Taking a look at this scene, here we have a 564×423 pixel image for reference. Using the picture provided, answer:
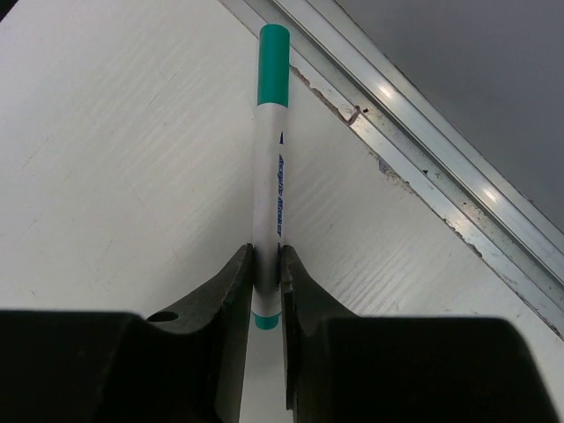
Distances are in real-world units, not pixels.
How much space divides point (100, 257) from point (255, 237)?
0.234 feet

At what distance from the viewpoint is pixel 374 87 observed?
0.495 feet

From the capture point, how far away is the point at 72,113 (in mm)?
146

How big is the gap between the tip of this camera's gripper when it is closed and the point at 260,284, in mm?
14

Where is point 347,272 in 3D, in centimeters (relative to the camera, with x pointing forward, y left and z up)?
(15.2, -2.9, -2.5)

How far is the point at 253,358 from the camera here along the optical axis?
0.511ft

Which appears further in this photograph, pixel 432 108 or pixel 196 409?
pixel 432 108

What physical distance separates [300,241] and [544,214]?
0.113 metres

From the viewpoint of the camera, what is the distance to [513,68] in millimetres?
118

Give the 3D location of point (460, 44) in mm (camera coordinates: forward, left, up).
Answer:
(125, -65, 63)

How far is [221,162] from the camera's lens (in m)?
0.148

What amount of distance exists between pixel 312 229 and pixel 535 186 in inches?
3.89

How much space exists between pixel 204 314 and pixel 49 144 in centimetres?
12.0

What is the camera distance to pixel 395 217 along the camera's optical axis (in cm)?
14.9

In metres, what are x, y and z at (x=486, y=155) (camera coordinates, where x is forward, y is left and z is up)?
(0.151, -0.090, 0.027)

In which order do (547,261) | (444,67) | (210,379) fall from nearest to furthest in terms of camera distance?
(210,379) < (444,67) < (547,261)

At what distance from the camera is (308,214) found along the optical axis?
149mm

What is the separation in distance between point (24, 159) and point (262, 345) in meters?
0.132

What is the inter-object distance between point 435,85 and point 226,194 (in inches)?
3.97

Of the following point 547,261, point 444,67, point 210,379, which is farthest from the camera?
point 547,261

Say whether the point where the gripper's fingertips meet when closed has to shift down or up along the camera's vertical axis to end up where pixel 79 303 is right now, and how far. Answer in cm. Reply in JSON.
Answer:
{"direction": "down", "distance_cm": 2.3}

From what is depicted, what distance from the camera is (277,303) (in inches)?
5.65

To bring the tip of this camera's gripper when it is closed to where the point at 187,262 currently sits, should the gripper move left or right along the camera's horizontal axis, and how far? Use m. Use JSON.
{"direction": "left", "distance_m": 0.036}

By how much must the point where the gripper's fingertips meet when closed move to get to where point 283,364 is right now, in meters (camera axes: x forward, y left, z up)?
(0.007, -0.007, -0.050)

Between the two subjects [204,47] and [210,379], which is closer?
[210,379]

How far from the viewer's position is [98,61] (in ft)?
0.472
